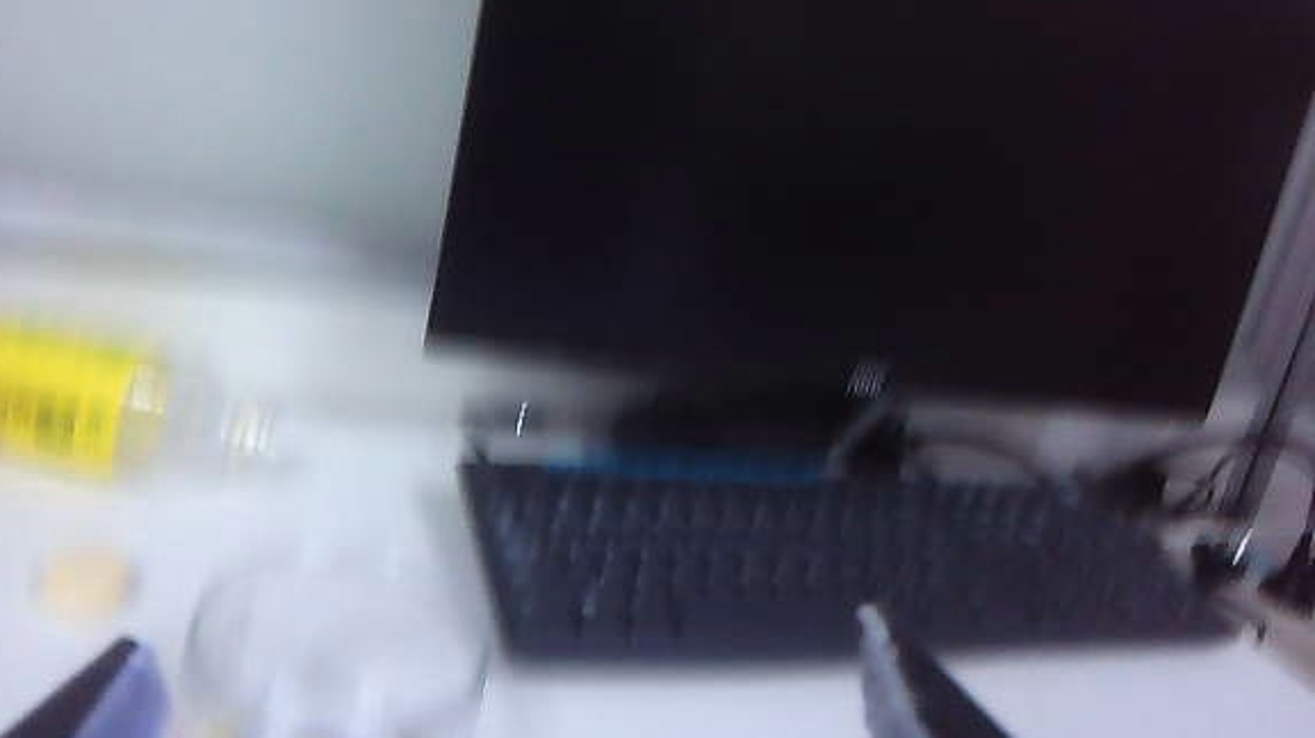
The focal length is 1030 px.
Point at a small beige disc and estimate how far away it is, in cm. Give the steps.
Location: (87, 584)
Opposite edges: (86, 547), (86, 618)
Apparent span = 618 − 547 = 71 px
Physical span ≈ 3.0 cm
Distance from the camera = focal length × physical span / apparent span = 1030 × 3.0 / 71 = 43.5 cm
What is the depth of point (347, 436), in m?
0.605
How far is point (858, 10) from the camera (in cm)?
56.1
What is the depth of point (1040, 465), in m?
0.830
